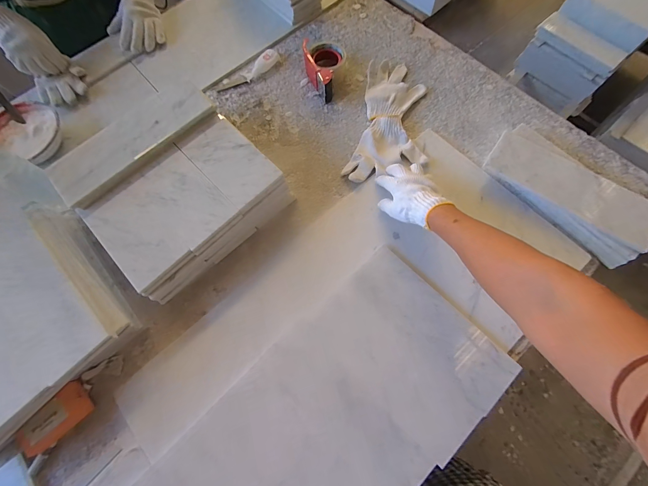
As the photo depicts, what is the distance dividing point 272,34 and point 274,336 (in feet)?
2.44

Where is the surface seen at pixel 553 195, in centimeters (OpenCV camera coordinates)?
(43.1, -8.9, 54.4)

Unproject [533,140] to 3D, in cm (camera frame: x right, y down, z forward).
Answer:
(42.2, -20.5, 58.4)

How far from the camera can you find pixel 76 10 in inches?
28.57

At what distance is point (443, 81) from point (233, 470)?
0.87 meters

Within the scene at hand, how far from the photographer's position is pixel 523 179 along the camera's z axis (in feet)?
1.80

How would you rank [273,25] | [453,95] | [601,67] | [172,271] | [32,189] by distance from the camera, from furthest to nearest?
1. [601,67]
2. [273,25]
3. [453,95]
4. [32,189]
5. [172,271]

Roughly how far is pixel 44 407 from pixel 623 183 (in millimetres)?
1131

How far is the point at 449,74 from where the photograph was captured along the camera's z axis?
2.267 feet

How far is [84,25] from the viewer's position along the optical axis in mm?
751

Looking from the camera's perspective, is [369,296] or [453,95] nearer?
[369,296]

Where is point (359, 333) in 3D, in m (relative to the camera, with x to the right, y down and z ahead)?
(0.061, 0.155, 0.498)

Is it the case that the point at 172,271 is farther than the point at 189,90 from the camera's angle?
No

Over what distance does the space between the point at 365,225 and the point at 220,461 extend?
1.491ft

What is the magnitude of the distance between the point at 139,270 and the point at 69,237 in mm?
194

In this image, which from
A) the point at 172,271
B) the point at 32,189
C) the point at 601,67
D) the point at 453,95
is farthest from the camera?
the point at 601,67

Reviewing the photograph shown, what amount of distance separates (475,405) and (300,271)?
0.36 metres

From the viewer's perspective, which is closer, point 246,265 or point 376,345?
point 376,345

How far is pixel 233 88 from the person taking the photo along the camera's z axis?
0.69 meters

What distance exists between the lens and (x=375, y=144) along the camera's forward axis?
0.62 m

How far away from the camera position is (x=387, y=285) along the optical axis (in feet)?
1.68

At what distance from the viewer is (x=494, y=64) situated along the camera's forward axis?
1625mm

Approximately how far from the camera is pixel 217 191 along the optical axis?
50.3 centimetres
